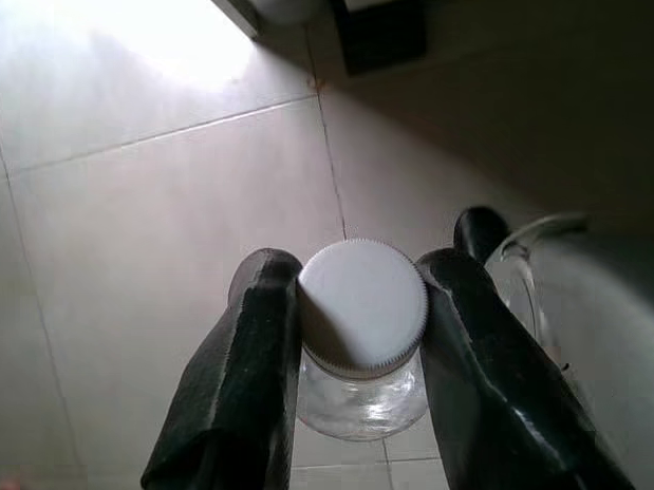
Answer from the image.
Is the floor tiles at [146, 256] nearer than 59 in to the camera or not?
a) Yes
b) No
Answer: a
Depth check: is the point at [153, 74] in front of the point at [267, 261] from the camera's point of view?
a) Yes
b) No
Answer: b
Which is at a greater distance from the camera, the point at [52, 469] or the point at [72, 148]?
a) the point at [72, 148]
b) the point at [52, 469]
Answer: b
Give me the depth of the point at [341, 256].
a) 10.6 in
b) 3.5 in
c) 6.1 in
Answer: b
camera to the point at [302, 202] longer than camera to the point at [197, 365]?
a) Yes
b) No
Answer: a
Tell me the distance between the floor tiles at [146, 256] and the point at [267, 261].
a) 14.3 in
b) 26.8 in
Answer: b
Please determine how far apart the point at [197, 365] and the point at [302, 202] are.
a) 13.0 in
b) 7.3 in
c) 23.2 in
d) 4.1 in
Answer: c
